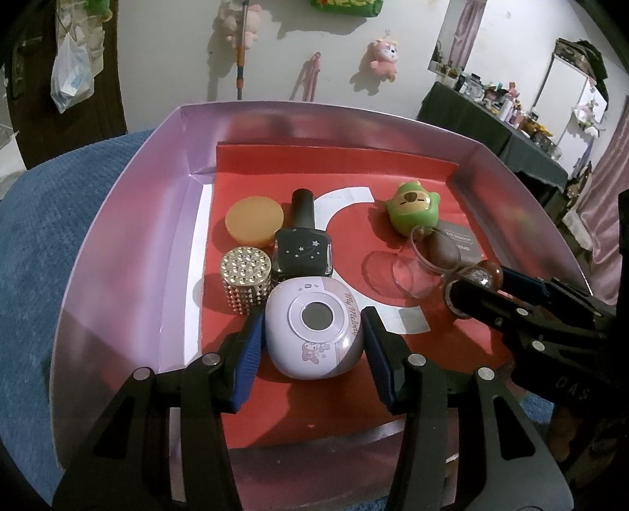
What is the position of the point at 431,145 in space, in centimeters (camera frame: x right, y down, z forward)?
(12.4, -11.0, 21.2)

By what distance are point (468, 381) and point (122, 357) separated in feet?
0.453

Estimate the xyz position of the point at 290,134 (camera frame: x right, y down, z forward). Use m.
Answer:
(-0.018, -0.097, 0.185)

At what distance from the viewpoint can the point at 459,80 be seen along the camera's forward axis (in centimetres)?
100.4

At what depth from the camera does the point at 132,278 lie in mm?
96

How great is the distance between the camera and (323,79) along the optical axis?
3.507 ft

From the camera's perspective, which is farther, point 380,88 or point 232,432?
point 380,88

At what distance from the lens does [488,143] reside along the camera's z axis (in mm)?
885

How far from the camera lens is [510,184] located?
18.4 cm

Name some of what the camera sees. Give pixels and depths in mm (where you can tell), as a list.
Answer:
- studded gold cylinder (245, 276): 111 mm
- orange disc (254, 218): 150 mm
- black star-printed bottle (303, 243): 139 mm
- cluttered table (510, 117)
- lilac box (130, 219): 97 mm

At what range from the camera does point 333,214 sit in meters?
0.187

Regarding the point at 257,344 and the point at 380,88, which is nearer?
the point at 257,344

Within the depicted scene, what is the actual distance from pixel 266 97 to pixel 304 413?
1363 millimetres

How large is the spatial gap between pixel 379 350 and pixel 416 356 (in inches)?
0.57

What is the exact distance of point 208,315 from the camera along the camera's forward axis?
122mm

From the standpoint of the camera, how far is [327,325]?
10.2 centimetres

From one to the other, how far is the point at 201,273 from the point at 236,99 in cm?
129.3
